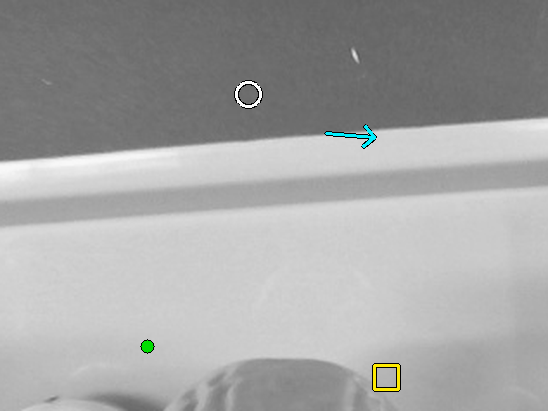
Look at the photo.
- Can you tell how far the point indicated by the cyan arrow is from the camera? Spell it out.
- twenty-three centimetres
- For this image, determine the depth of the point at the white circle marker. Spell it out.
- twenty-six centimetres
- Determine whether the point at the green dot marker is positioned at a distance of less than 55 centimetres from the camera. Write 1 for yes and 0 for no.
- 1
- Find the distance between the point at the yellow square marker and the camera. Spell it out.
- twenty-six centimetres
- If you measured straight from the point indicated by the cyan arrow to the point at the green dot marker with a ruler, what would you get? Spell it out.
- twelve centimetres
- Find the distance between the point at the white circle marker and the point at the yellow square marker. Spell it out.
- twelve centimetres
